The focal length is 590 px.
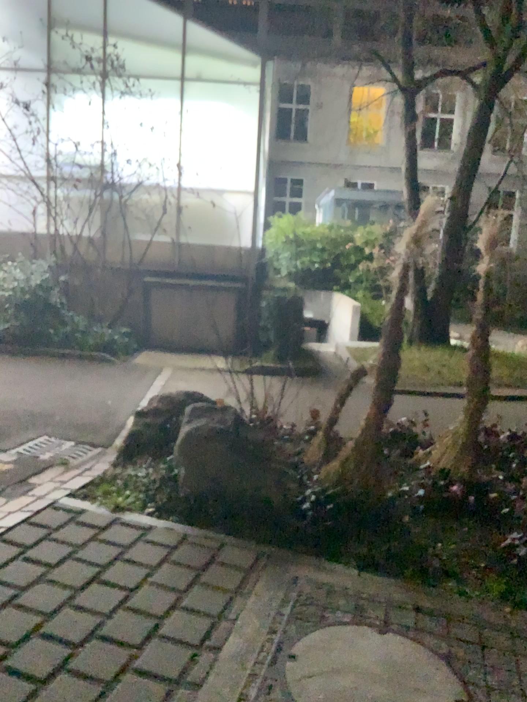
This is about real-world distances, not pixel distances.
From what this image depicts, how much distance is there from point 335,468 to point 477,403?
109cm

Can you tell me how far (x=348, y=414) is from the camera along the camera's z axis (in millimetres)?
3998

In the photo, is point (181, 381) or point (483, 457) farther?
point (181, 381)

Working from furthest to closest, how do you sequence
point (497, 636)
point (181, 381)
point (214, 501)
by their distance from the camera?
point (181, 381)
point (214, 501)
point (497, 636)

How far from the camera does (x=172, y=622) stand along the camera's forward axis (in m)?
2.31

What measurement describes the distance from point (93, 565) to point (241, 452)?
105cm

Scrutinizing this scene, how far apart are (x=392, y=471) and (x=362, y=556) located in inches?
41.4

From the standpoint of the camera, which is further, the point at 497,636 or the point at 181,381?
the point at 181,381

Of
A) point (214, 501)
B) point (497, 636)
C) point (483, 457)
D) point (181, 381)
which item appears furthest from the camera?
point (181, 381)

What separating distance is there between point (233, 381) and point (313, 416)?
0.68 metres

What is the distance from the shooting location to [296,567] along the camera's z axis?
9.20ft

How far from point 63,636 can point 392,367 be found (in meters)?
2.06

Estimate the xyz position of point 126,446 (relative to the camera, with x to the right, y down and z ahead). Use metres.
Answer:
(-0.95, 0.72, 4.11)

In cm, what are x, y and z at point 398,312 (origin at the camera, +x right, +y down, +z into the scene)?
(73, -17, 319)

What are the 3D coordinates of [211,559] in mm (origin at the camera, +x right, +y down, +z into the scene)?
(-242, 1026, 2791)

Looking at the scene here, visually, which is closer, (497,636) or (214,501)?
(497,636)

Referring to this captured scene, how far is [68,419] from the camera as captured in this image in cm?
464

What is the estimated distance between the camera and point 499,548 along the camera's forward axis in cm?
314

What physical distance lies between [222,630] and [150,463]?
65.5 inches

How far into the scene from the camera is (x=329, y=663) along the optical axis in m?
2.14

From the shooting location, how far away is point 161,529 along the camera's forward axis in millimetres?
3014

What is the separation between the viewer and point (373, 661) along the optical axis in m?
2.18

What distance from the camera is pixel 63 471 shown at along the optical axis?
369 cm
